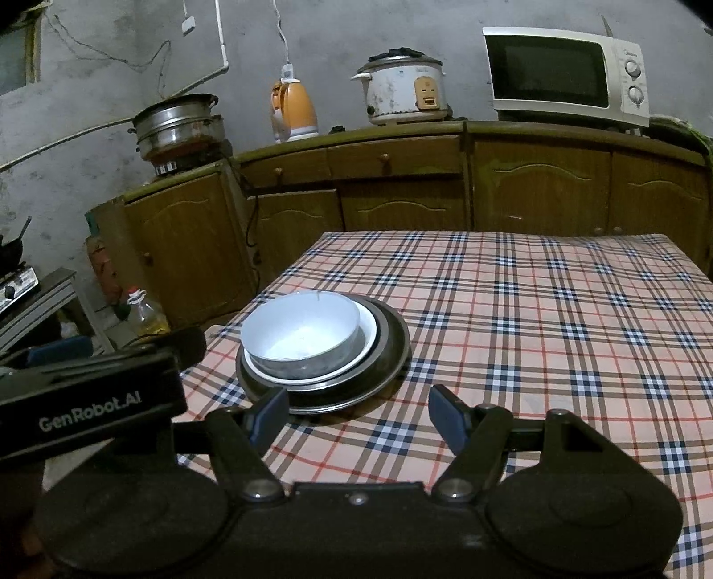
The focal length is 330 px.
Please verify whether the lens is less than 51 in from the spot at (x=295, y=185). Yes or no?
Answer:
Yes.
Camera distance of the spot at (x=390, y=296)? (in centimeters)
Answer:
About 51.0 cm.
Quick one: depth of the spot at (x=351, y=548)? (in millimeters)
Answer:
About 42 mm.
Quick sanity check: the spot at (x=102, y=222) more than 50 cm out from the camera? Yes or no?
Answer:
Yes.
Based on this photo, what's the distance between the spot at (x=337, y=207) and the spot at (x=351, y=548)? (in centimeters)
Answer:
About 96.8 cm.
